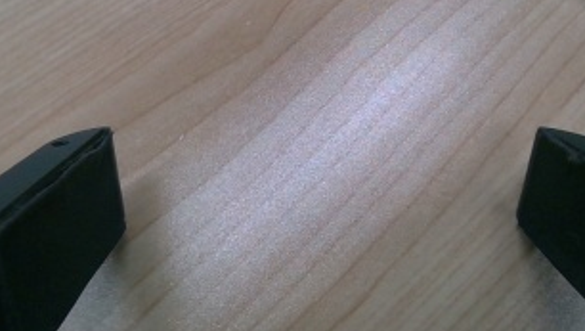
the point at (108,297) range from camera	9.5 cm
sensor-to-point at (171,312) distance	9.3 cm
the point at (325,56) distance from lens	11.5 cm
